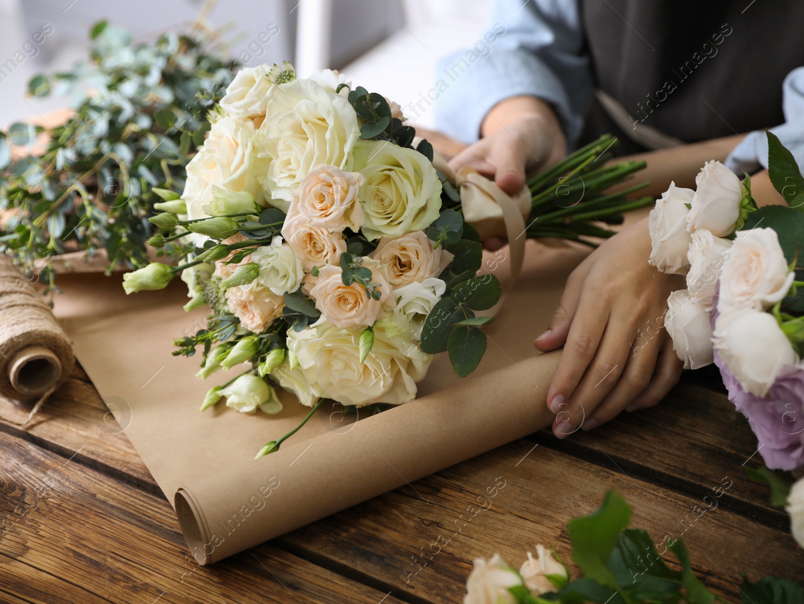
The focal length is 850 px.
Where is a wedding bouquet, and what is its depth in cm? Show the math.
Pixel: (345, 241)
Edge pixels: (124, 277), (649, 201)
Size in the image = √((649 − 124)² + (277 − 201)²) = 530 px
Physical size ≈ 40.8 cm
Depth = focal length × physical size ÷ size in the image = 850 × 40.8 ÷ 530 = 65.4 cm
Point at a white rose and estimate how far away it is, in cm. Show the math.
Pixel: (348, 371)
Edge pixels: (289, 352), (423, 377)
Size in the image = √((423 − 289)² + (377 − 352)²) = 136 px
Physical size ≈ 10.4 cm
Depth = focal length × physical size ÷ size in the image = 850 × 10.4 ÷ 136 = 65.0 cm
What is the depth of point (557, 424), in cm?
67.6
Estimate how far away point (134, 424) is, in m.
0.69
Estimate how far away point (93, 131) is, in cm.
92.0
